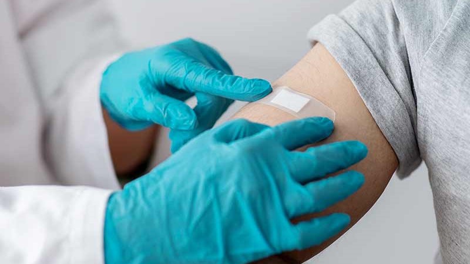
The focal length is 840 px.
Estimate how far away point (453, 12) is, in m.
0.659
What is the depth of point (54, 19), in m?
0.969
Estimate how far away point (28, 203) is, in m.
0.664
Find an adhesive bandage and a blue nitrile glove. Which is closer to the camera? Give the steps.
Adhesive bandage: pixel (297, 104), depth ≈ 69.1 cm
Blue nitrile glove: pixel (173, 85), depth ≈ 80.6 cm
Compare the depths: 69.1 < 80.6
Answer: adhesive bandage
